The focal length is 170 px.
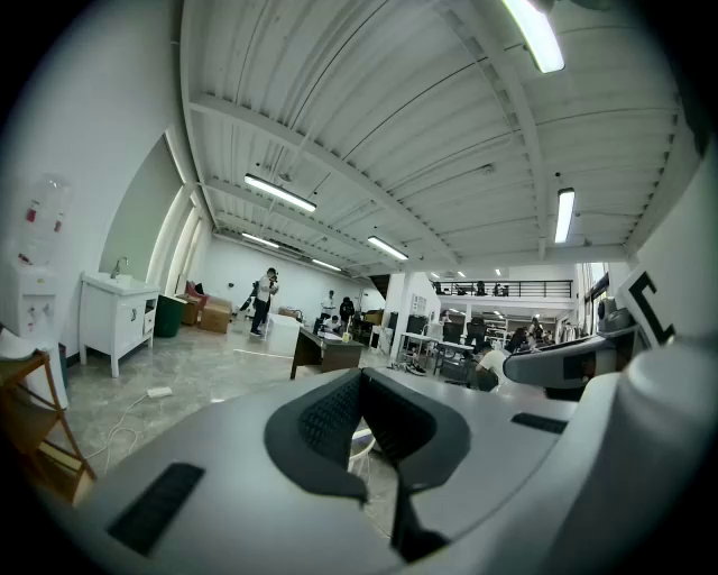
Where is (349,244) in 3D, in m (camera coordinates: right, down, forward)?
(-0.221, -1.067, 4.179)

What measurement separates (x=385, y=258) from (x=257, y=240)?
3.980m

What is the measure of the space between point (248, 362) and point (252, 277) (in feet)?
11.910

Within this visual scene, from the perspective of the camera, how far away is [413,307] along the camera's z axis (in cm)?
594.2

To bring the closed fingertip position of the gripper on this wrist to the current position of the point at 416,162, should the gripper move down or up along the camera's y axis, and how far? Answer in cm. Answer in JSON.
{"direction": "up", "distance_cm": 151.1}

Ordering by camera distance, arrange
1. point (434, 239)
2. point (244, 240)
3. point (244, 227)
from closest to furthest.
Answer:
point (434, 239), point (244, 227), point (244, 240)

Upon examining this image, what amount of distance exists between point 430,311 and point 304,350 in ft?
18.511

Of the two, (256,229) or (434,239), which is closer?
(434,239)

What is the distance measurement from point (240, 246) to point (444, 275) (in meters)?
7.021

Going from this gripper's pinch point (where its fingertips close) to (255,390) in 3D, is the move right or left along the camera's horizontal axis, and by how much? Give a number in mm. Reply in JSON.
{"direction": "left", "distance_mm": 1126}

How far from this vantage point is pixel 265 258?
5.152 meters

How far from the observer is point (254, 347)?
2.831 metres

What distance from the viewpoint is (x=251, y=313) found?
5.172m

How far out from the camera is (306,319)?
5.393 meters

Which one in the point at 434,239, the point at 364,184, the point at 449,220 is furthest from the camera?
the point at 434,239

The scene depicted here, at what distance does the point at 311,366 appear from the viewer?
218.0 cm

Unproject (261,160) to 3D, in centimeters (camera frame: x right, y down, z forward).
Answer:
(-140.5, -185.4, 194.6)

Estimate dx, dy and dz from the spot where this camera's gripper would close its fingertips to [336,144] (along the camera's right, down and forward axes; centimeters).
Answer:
(-26.6, -170.8, 151.5)

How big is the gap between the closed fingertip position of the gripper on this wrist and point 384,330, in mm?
4897

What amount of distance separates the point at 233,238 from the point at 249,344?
143.06 inches

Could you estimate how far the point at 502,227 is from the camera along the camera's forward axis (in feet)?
7.328

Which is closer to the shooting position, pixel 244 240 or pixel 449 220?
pixel 449 220

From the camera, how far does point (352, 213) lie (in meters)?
3.102

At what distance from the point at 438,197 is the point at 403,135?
105.8 centimetres

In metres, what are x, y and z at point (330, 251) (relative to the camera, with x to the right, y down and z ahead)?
(-0.917, -1.179, 5.480)

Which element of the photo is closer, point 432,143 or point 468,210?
point 432,143

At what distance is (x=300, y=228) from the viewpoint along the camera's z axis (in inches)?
165.75
